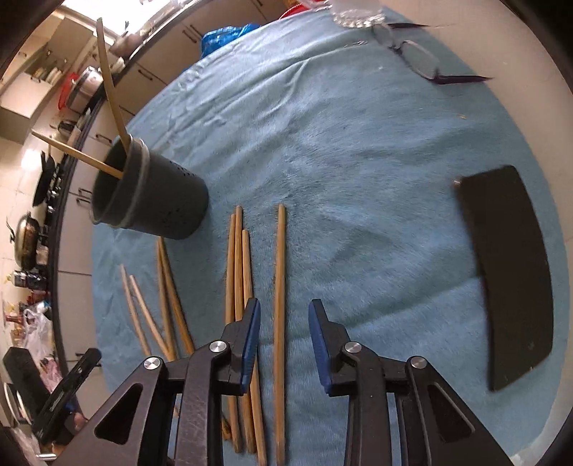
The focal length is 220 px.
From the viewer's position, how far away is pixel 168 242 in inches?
9.01

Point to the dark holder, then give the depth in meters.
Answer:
[150, 195], 0.149 meters

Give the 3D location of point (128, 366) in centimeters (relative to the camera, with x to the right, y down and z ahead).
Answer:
(-23.8, 18.3, 24.1)

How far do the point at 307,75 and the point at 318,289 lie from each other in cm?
22.4

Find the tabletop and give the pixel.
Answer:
(358, 161)

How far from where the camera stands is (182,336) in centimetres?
19.3

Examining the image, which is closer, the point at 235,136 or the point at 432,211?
the point at 432,211

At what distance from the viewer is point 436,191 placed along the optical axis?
12.8cm

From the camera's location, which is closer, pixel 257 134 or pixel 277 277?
pixel 277 277

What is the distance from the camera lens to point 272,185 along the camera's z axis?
0.183 m

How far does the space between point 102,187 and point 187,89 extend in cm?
26.3

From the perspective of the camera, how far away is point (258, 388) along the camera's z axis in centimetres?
15.6

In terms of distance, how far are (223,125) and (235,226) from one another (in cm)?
13.3

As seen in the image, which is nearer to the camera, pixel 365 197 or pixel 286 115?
pixel 365 197

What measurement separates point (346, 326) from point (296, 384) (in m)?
0.061

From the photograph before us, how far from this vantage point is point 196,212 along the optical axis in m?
0.201

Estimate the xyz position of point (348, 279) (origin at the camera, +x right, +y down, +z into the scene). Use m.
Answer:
(0.045, 0.022, 0.146)

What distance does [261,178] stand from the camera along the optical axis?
189mm

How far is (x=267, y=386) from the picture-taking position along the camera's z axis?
15.5 centimetres
